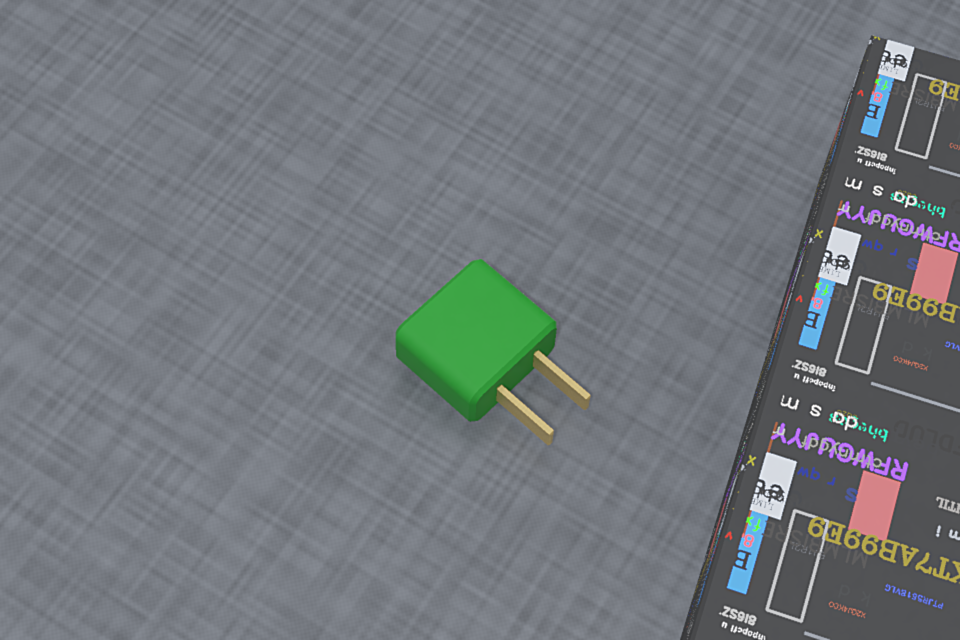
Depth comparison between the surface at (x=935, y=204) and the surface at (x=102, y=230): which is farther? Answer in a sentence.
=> The surface at (x=102, y=230) lies farther out.
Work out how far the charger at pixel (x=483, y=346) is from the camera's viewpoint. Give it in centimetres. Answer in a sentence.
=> The charger at pixel (x=483, y=346) sits about 40.0 cm away.
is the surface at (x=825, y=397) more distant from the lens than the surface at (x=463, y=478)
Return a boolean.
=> False
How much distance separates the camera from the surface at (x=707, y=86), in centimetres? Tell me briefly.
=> Close to 45.5 cm.
